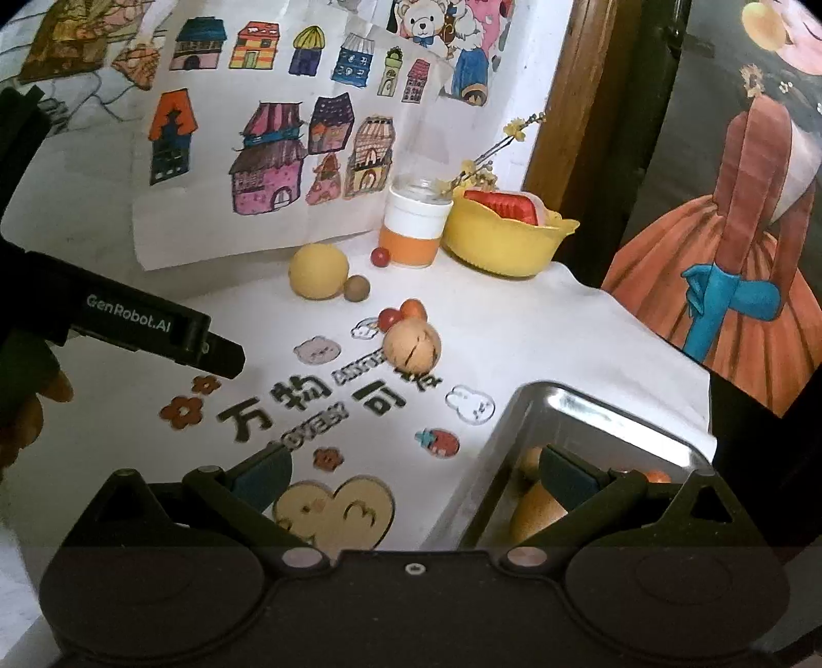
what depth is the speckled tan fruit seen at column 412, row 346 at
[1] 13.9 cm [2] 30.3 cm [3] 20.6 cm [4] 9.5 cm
2

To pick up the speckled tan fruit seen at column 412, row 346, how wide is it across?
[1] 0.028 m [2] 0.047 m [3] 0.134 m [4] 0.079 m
2

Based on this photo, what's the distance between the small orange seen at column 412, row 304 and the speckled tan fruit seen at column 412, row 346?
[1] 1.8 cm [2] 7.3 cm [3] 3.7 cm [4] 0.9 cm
2

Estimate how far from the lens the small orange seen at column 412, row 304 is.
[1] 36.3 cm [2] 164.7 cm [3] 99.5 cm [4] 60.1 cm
1

